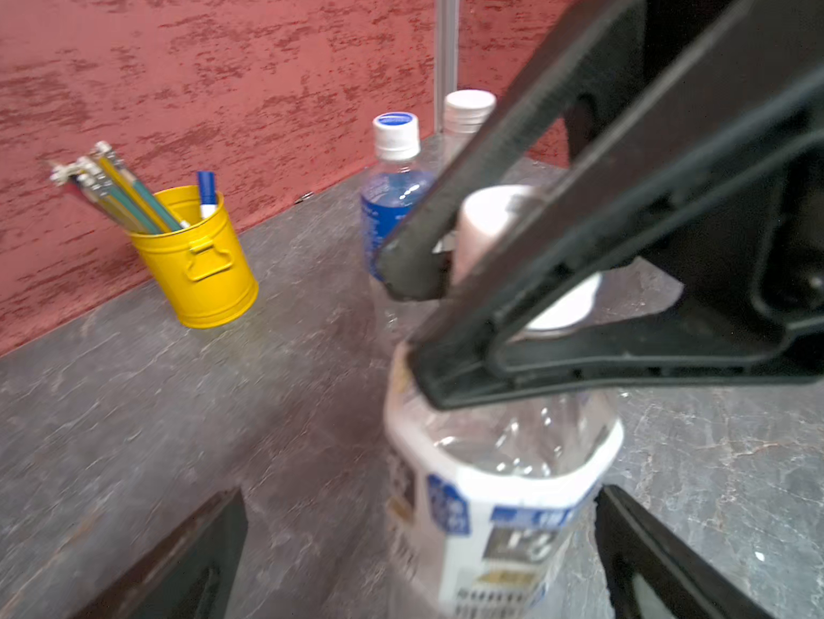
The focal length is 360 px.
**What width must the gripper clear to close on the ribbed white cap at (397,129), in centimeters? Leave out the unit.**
3.1

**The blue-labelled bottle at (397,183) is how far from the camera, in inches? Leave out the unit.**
10.4

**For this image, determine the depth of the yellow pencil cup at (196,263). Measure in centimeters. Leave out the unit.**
35.7

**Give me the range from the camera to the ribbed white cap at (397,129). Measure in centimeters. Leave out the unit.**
24.2

